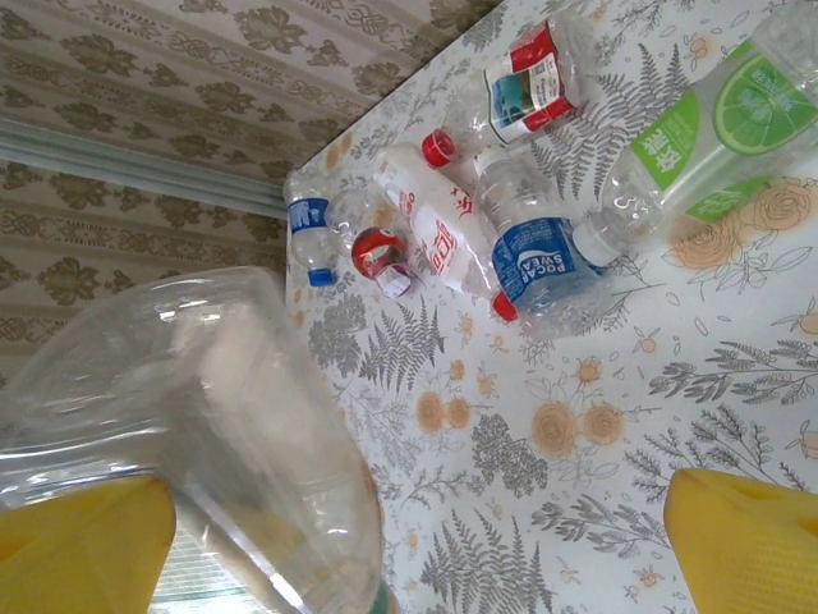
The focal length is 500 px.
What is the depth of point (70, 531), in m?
0.069
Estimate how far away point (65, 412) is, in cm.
9.6
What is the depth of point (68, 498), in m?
0.081
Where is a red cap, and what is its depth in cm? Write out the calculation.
Location: (439, 147)
Edges: (426, 161), (450, 137)
Size in the image = sqrt((450 - 426)**2 + (161 - 137)**2) = 34 px
True size ~ 3.1 cm
Depth = focal length * true size / size in the image = 500 * 3.1 / 34 = 45.6 cm
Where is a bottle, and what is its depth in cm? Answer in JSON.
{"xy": [743, 122], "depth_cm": 24.4}
